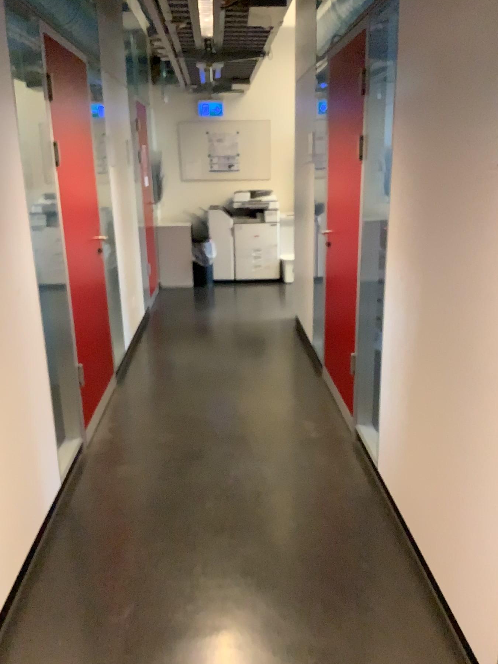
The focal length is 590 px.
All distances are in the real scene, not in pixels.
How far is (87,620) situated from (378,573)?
3.51ft

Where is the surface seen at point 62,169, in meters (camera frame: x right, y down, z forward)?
(-0.95, -0.83, 3.03)

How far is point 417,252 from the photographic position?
7.20 ft

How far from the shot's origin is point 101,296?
3.79 m

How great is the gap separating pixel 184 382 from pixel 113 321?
2.16 ft

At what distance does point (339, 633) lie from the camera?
1982mm

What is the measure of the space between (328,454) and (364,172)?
1.50 m

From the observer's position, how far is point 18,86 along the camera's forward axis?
2.49 metres

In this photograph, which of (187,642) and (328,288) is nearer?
(187,642)

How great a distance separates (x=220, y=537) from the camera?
8.19 ft

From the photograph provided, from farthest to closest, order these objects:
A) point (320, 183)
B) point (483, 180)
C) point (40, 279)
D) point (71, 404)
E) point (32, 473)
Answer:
point (320, 183)
point (71, 404)
point (40, 279)
point (32, 473)
point (483, 180)

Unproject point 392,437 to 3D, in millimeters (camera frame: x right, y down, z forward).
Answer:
(623, 459, 2581)

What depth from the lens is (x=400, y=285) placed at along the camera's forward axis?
241cm

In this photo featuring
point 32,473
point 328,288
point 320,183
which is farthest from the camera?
point 320,183

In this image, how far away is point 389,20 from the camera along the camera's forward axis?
2.48 meters

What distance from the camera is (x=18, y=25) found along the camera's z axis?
2489 millimetres

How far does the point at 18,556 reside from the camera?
84.8 inches

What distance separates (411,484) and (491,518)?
0.75 metres

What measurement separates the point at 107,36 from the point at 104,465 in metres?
3.21

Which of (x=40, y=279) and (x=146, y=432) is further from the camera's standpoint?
(x=146, y=432)

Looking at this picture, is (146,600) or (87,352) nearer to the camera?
(146,600)

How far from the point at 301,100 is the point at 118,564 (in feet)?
12.3

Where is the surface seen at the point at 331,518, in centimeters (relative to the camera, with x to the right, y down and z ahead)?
(36, 82, 262)
